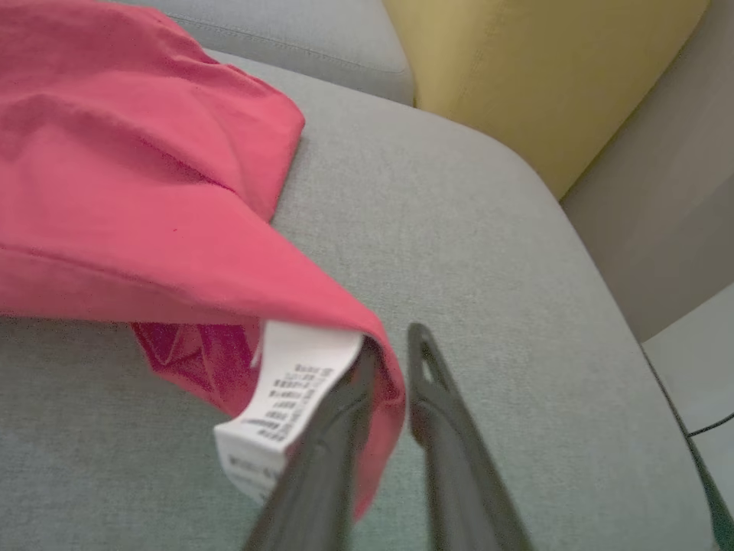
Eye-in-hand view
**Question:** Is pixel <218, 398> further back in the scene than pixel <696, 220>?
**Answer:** no

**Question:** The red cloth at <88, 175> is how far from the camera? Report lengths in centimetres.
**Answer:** 20.1

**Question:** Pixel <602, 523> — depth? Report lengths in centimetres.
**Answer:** 18.7

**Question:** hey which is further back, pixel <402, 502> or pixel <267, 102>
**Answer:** pixel <267, 102>

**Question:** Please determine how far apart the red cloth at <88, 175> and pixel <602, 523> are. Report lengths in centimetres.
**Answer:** 33.1

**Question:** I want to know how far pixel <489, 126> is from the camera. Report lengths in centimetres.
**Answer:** 60.2

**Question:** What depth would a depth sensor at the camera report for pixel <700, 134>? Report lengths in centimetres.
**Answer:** 49.2

